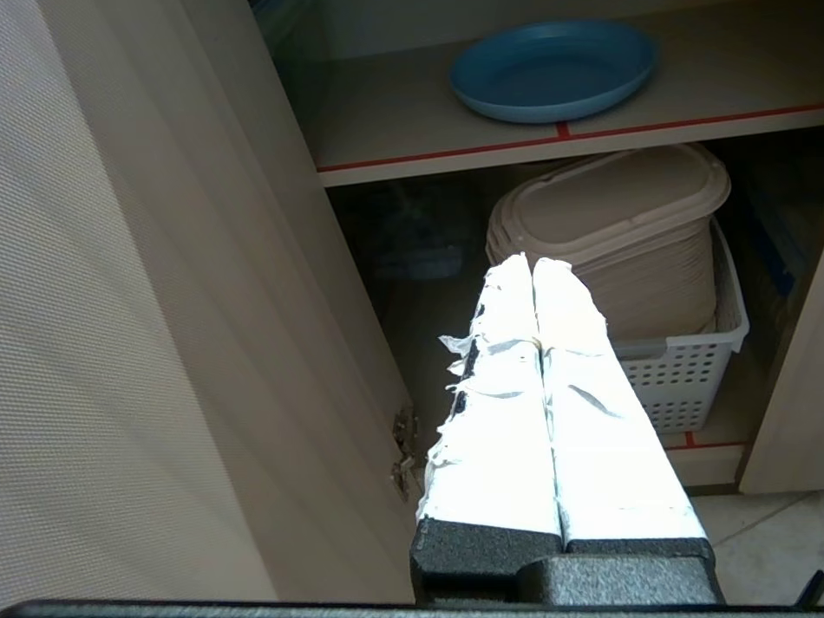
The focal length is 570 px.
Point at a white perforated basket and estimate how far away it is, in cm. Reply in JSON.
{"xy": [674, 365], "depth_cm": 63.0}
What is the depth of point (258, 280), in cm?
38.4
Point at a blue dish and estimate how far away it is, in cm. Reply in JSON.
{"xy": [554, 70], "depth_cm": 58.3}
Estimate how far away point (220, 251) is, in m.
0.342
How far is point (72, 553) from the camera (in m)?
0.241
